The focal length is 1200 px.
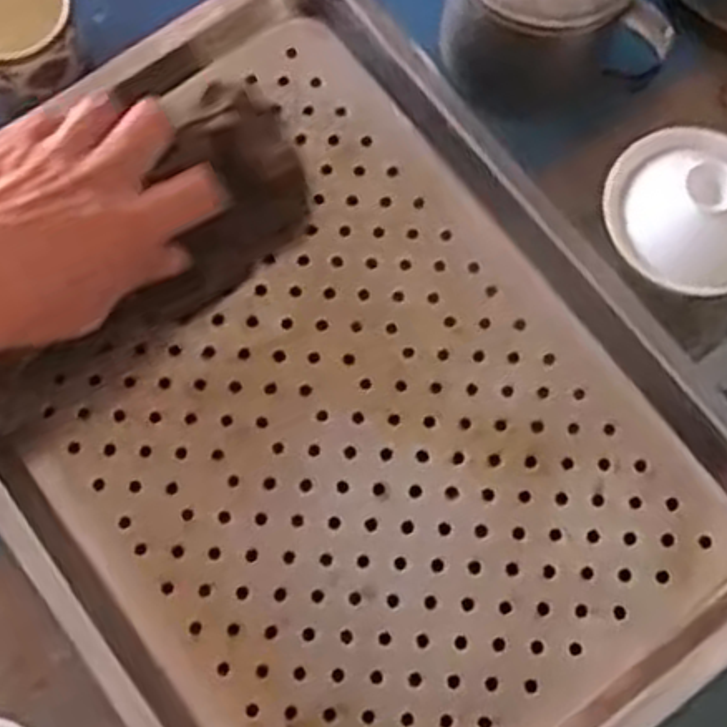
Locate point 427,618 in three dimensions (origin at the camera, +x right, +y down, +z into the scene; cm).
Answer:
(2.7, 10.9, 52.4)

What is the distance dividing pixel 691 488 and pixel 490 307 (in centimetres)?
12.0

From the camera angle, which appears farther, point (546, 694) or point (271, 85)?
point (271, 85)

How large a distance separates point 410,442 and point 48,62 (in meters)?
0.258

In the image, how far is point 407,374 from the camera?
1.817ft

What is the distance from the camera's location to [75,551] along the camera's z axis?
53.0 cm

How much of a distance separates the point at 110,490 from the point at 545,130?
28.5 centimetres

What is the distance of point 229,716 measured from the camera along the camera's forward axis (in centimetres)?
51.2

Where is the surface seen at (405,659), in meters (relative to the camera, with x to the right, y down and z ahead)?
(0.018, 0.125, 0.520)

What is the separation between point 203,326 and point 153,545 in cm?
10.2

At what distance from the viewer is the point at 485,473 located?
54.2 centimetres

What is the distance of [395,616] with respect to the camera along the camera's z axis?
0.523 m

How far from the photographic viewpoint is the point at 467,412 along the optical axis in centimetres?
54.9

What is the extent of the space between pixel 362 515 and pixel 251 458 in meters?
0.056

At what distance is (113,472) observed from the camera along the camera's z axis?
0.538 meters

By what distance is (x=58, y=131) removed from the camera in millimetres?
517

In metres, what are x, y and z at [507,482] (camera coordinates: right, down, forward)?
(0.064, 0.052, 0.542)

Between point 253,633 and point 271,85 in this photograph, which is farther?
point 271,85

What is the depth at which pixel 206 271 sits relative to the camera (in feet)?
1.846

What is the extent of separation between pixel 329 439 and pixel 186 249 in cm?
11.2
